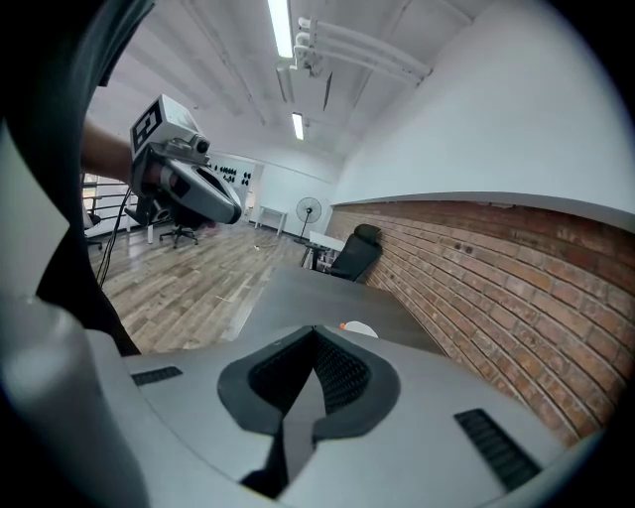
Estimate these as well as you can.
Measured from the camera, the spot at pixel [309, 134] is 3.5 meters away.
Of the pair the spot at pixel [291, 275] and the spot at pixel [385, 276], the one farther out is the spot at pixel [385, 276].
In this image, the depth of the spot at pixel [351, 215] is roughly 2.4 meters.
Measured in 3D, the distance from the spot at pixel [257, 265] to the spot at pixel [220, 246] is 0.9 meters.
